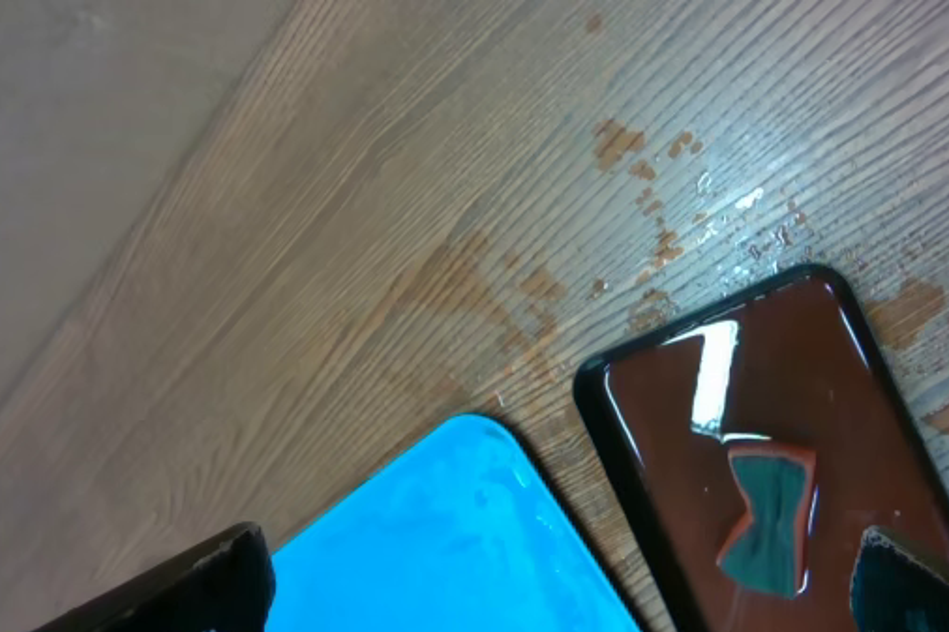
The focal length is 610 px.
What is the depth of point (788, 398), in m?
0.394
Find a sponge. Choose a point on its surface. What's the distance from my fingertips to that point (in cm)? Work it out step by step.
Where the fingertips would meet: at (557, 558), depth ≈ 9.5 cm
Sponge: at (762, 556), depth ≈ 41.1 cm
Ahead = object depth − fingertip depth = 41.1 − 9.5 = 31.6 cm
Right of the fingertips ≈ 13.8 cm
Down from the fingertips ≈ 11.5 cm
Distance = √(ahead² + right² + down²) = √(31.6² + 13.8² + 11.5²) = 36.3 cm
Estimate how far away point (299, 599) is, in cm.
59.3
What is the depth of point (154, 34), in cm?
49.0
